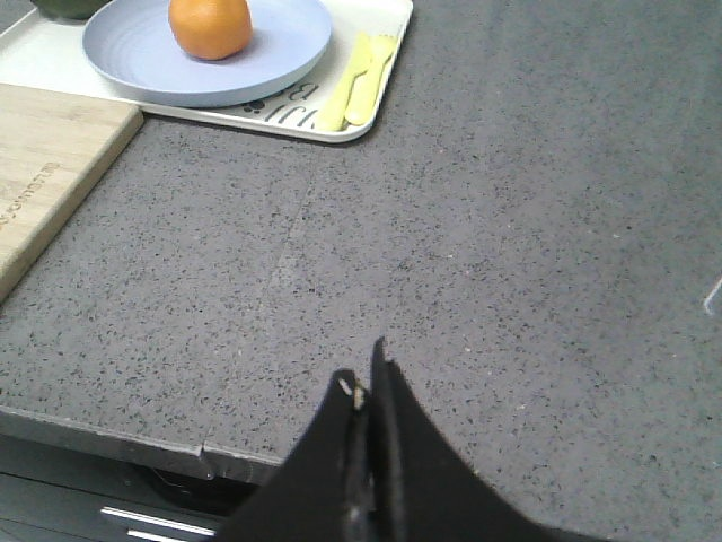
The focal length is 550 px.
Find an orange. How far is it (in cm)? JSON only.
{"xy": [211, 28], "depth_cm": 48.5}
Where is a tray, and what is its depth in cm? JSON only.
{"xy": [41, 50], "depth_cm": 54.7}
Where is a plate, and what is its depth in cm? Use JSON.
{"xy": [131, 47], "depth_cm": 53.8}
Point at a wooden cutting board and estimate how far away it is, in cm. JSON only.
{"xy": [61, 138], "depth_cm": 43.9}
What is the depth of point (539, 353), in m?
0.330
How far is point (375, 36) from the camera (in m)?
0.555
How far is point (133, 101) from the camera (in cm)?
47.2
